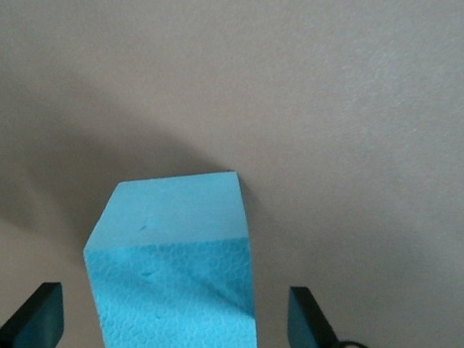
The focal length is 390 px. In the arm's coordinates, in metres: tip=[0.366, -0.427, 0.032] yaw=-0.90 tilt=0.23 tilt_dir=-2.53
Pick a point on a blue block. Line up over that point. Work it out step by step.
Blue block: pixel (175, 284)
Going straight down, the gripper lands at: (176, 305)
Error right in the image ≈ 0.001 m
Error up in the image ≈ 0.026 m
Image right, in the arm's axes = (cos(yaw), sin(yaw)) = (cos(-0.90), sin(-0.90)) = (0.622, -0.783)
Image up, in the arm's axes = (-sin(yaw), cos(yaw)) = (0.783, 0.622)
Move = error right * image right + error up * image up = 0.001 * (0.622, -0.783) + 0.026 * (0.783, 0.622) = (0.021, 0.015) m
Target = tip + move = (0.366, -0.427) + (0.021, 0.015) = (0.387, -0.412) m
Distance to move = sqrt(0.021^2 + 0.015^2) = 0.026 m
Lined up to begin with (within 0.02 m)? 0.026 >= 0.02, so no
